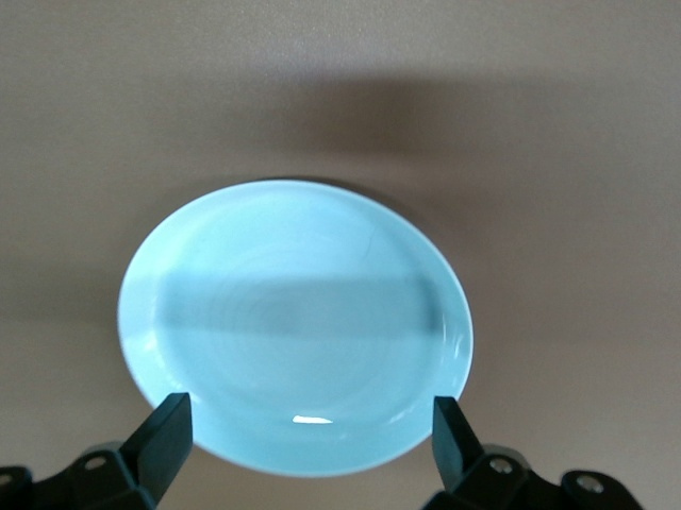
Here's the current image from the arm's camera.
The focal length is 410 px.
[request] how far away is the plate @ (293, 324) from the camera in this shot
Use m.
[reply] 0.231 metres
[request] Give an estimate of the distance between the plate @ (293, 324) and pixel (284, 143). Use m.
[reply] 0.099 metres
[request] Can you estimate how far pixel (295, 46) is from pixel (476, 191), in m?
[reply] 0.106 metres
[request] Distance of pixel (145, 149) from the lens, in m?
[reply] 0.197 metres
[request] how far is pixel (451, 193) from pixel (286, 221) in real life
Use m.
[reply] 0.082 metres
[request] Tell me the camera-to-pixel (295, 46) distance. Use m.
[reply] 0.176 metres
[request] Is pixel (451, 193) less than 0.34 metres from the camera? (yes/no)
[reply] Yes
